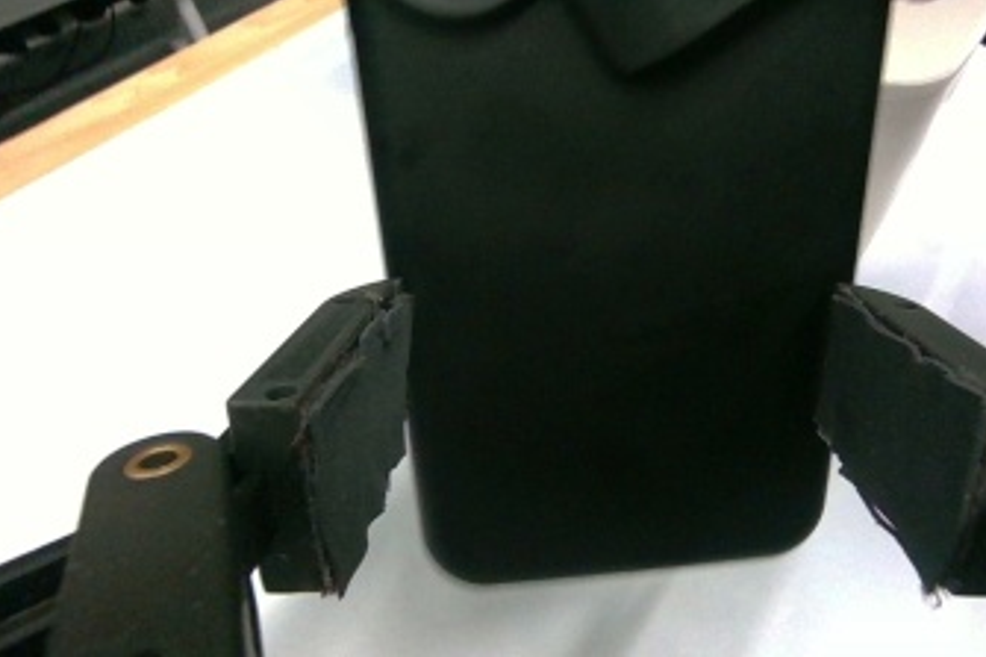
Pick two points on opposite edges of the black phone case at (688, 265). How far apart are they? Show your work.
Real span ≈ 7.2 cm
Opposite edges: (389, 265), (852, 265)
Span in the image = 852 − 389 = 463 px
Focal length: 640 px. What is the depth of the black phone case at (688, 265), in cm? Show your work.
Distance = focal length × real span ÷ span in the image = 640 × 7.2 ÷ 463 = 10.0 cm
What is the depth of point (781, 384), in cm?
11.0
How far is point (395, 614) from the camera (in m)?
0.19
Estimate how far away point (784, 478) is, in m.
0.13
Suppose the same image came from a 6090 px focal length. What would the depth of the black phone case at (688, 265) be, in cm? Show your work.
Distance = focal length × real span ÷ span in the image = 6090 × 7.2 ÷ 463 = 94.7 cm
